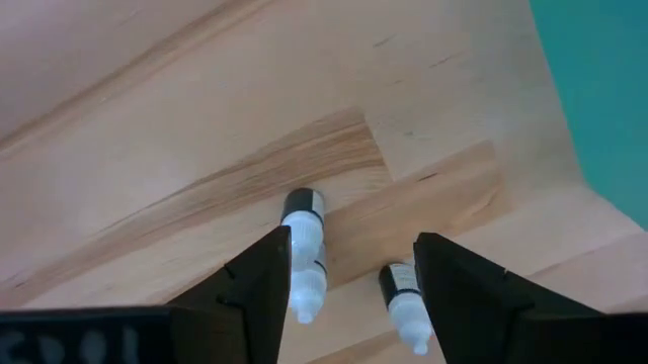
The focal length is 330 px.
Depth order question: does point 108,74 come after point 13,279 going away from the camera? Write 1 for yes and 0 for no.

0

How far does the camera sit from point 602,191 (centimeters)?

15.3 cm.

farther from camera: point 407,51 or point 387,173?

Point 387,173.

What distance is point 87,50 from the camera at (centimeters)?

13.1 cm.

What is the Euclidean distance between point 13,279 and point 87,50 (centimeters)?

13.3 cm.

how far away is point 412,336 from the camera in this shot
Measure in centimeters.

14.1 cm.

